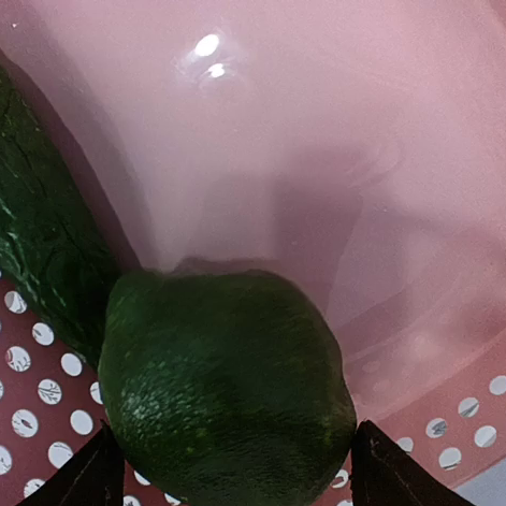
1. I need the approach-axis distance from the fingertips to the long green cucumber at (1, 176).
Looking down the gripper's axis, the fingertips are behind the long green cucumber at (1, 176) by 2.2 centimeters.
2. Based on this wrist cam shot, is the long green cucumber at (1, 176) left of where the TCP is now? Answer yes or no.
yes
